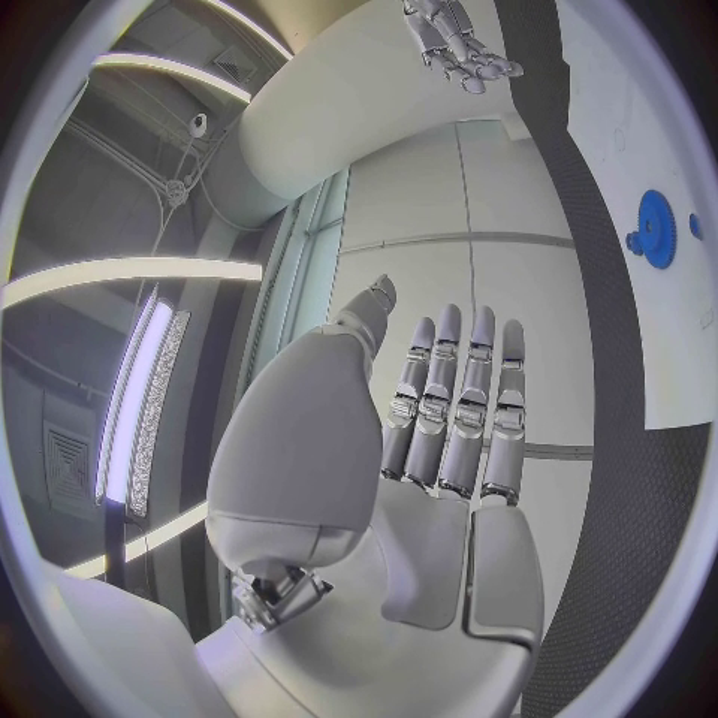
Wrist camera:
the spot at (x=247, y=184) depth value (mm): 1158
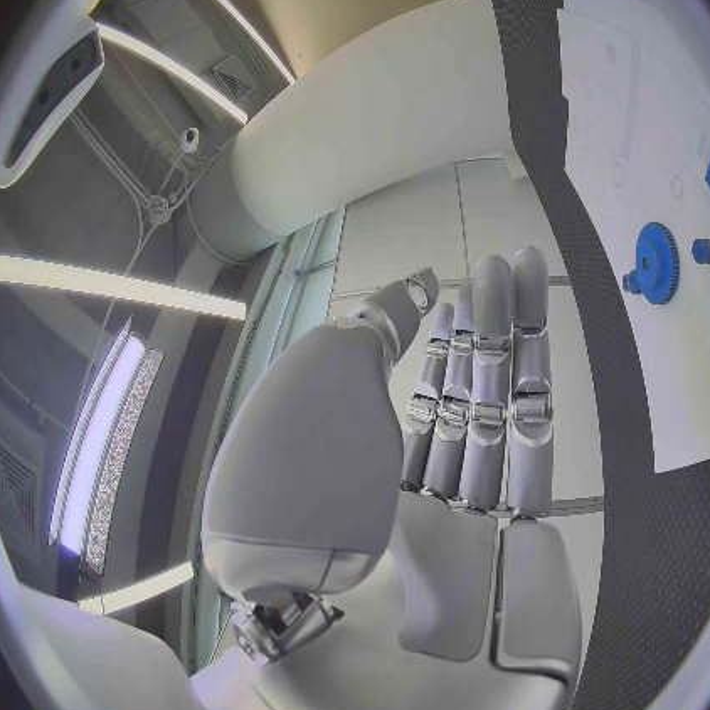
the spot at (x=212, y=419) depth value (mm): 1304
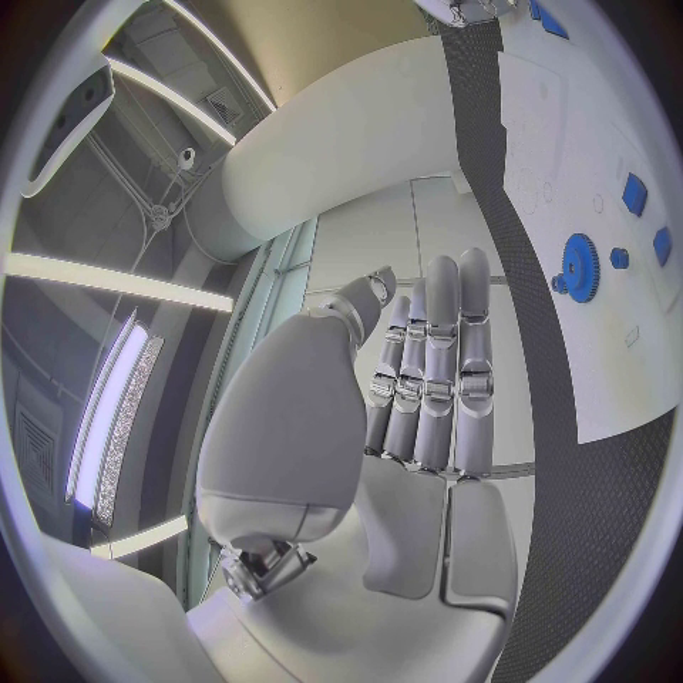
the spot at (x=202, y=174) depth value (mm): 1325
